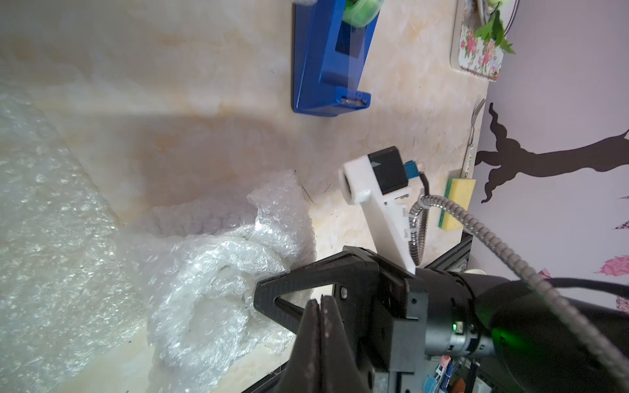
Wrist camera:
- Can you tell me which is farther away, point (226, 336) or point (165, 22)? Answer in a sentence.
- Depth comparison of point (226, 336) and point (165, 22): the farther is point (165, 22).
- Tell me if point (185, 55) is beyond 5.2 in from the camera. (yes/no)
- yes
- Point (486, 107) or point (111, 246): which one is nearer the camera? Answer in a sentence.
- For point (486, 107) versus point (111, 246), closer to the camera is point (111, 246).
- How far from the camera would you say point (131, 141) is? (Unit: inches) Roughly is fine. Answer in a sentence.
- The distance between the lens and point (131, 141) is 7 in.
- Given 4 in, is point (99, 162) nearer the camera than that? (yes/no)
- no
